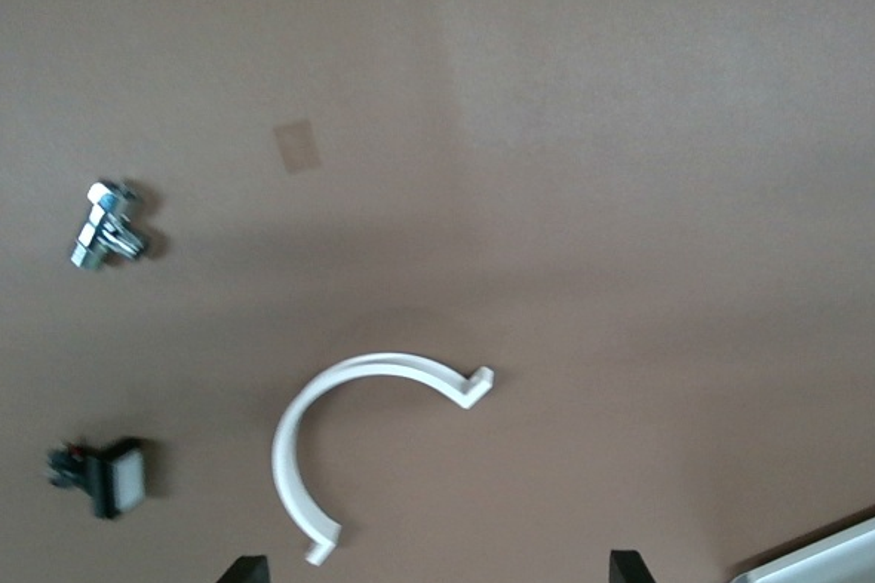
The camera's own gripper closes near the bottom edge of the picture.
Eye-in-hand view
In the left-right direction, the thin white plastic strip at column 309, row 398 is displaced from the claw by 11 cm left.
The fingertips would draw level with the small black switch at column 109, row 476 after a forward move of 23 cm.
To grasp the small black switch at column 109, row 476, the jaws have to slide left.
The along-axis distance from the fingertips to the thin white plastic strip at column 309, row 398 works out to 23 cm.
